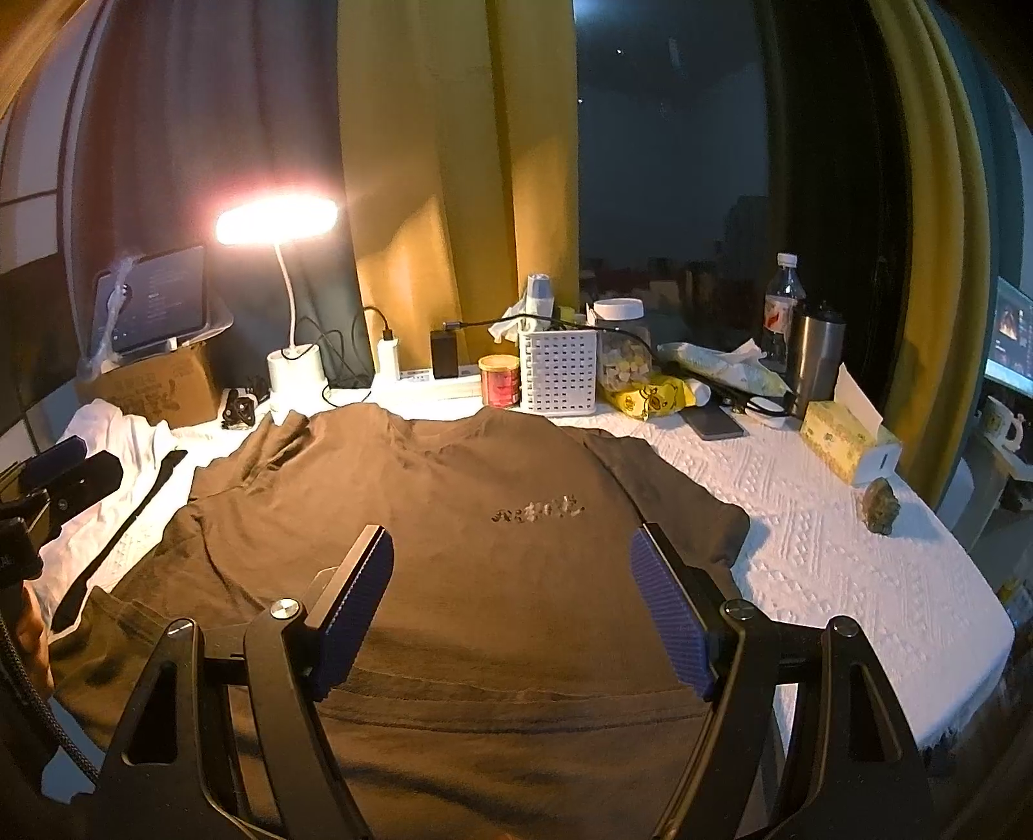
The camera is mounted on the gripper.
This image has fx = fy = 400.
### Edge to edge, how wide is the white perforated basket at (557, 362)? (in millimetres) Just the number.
95

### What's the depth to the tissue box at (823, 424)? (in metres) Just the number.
0.373

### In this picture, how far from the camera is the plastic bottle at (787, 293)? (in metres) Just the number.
0.470

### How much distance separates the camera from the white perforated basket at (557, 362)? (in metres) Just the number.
0.485

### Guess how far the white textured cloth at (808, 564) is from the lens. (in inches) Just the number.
9.9

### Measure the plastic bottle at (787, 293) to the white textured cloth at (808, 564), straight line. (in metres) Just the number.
0.417

